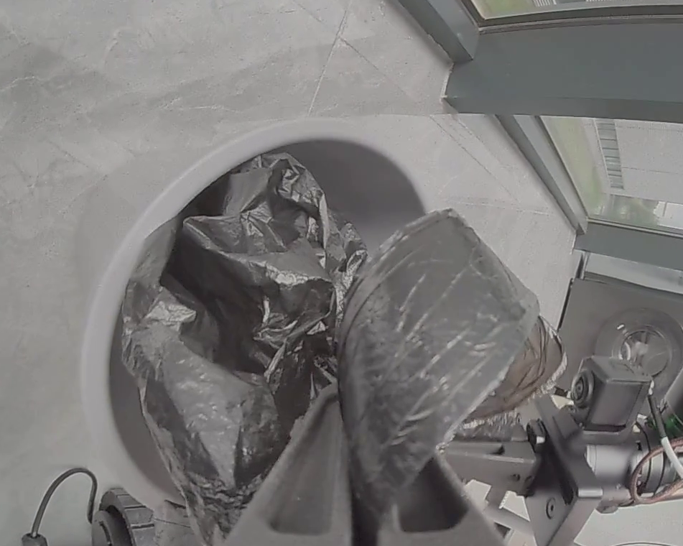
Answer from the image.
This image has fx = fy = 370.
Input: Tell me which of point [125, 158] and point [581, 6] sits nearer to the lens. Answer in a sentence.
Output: Point [125, 158] sits closer.
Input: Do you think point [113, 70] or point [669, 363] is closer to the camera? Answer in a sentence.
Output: Point [113, 70] is the nearer one.
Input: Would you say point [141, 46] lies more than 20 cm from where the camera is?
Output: Yep.
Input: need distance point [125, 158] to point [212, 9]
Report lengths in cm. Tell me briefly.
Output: approx 16.6 cm
